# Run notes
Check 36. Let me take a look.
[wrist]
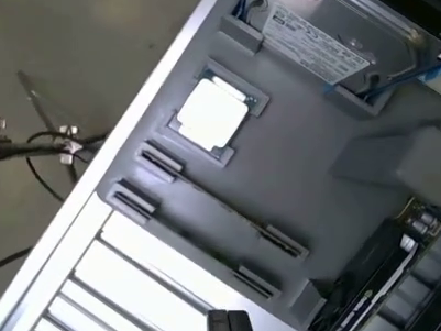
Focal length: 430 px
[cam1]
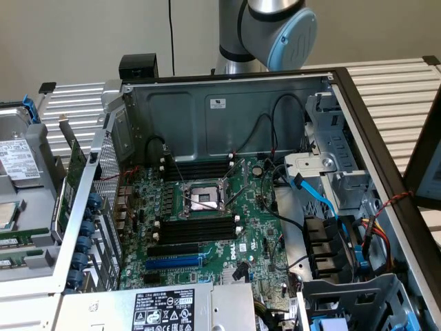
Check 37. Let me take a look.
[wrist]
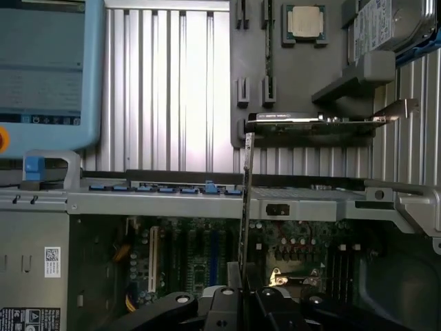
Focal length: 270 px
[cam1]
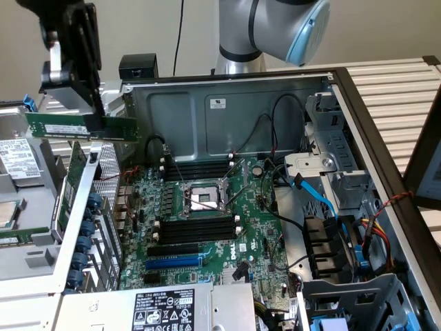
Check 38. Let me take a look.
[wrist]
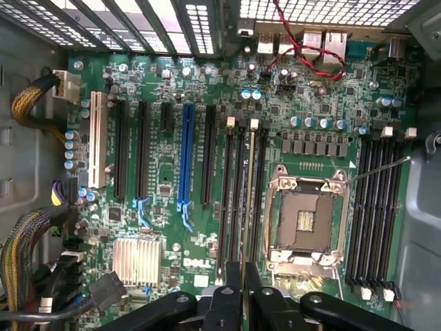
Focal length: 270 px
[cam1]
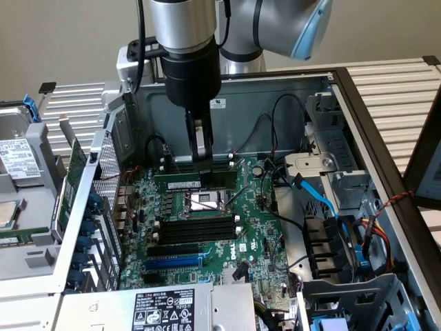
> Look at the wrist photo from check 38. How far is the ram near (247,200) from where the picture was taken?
It's roughly 10.0 in from the lens.
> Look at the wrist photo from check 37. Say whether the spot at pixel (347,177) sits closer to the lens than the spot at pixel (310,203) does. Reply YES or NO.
NO
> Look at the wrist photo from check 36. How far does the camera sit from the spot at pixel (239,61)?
About 13.0 in from the camera.
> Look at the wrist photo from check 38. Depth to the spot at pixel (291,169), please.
Estimated at 10.0 in.
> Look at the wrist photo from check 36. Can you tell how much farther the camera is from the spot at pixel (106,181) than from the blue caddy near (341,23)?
Around 4.8 in, I think.
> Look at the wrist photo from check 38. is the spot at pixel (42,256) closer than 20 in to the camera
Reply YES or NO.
YES
